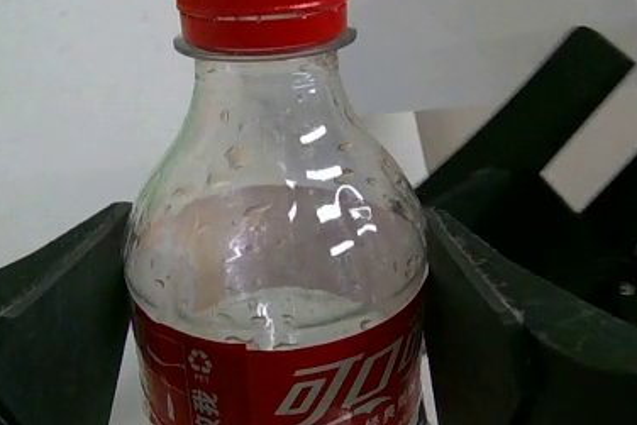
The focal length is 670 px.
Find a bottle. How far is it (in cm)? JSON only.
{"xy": [276, 258], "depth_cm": 11.1}
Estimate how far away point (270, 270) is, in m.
0.111
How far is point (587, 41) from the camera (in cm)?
22.1
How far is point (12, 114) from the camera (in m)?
0.359
